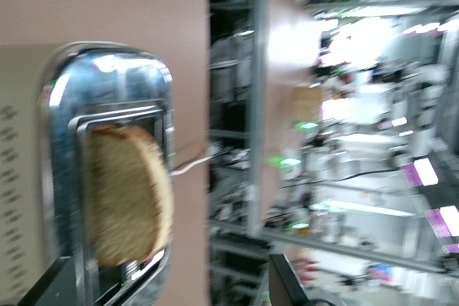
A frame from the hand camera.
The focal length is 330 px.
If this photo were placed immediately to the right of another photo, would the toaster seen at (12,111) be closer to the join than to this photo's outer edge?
yes
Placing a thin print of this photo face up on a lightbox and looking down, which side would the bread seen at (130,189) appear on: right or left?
left
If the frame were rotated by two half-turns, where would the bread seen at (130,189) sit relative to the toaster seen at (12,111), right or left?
right
